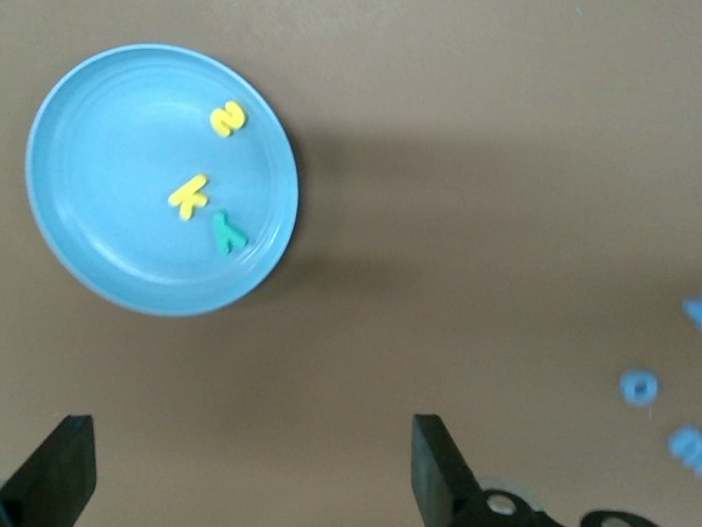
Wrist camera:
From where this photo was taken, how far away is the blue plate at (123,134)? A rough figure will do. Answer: 0.39 m.
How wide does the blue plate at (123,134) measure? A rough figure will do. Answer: 0.19 m.
